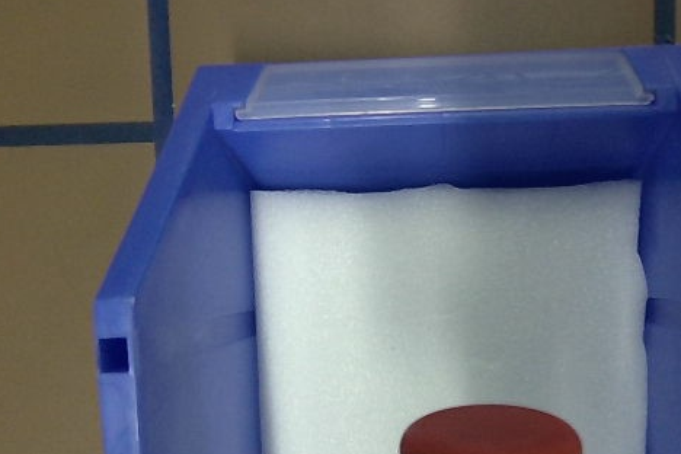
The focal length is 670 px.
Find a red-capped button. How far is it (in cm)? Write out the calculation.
Location: (485, 451)
Edge pixels: (400, 453), (581, 453)
Apparent size = 581 - 400 = 181 px
True size ≈ 4.1 cm
Depth = focal length · true size / apparent size = 670 · 4.1 / 181 = 15.2 cm
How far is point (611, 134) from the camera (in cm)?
26.6
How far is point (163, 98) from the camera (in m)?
0.323
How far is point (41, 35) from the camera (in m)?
0.321
